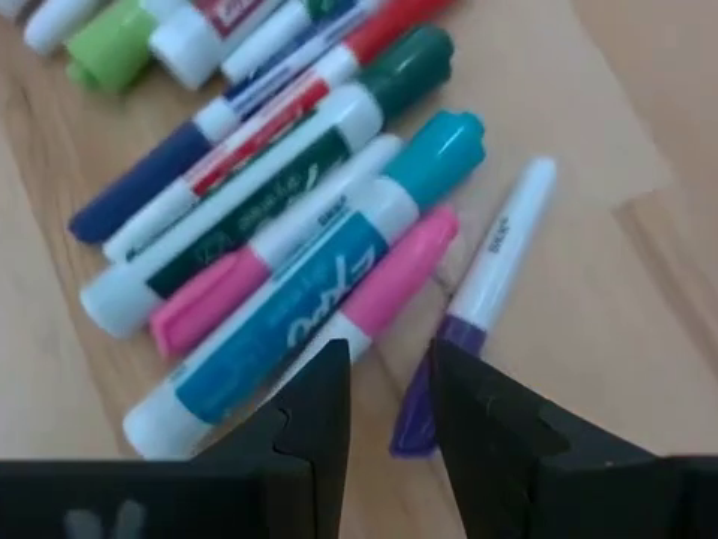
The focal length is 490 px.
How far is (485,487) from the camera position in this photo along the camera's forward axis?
0.245ft

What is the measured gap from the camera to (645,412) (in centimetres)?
13.1

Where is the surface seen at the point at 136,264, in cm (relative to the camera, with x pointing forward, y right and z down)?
(12.4, -5.8, -0.1)

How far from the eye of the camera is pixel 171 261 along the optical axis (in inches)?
4.92

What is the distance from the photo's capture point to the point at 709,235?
13.7 cm

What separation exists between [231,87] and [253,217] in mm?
42

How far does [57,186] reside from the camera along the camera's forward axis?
0.481 feet

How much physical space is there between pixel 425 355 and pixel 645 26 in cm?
11.9

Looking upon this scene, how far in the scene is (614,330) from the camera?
0.134 m

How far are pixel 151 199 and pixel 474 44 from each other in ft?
0.351

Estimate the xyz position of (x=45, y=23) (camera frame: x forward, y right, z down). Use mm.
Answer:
(146, -97, -76)

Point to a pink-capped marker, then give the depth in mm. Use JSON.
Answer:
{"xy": [388, 292], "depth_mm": 126}

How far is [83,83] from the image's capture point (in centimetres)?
14.1

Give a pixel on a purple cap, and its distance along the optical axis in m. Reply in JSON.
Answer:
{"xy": [464, 333], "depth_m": 0.124}

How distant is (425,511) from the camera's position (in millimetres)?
129

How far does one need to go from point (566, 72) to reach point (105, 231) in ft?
0.468

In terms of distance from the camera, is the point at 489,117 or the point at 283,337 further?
the point at 489,117
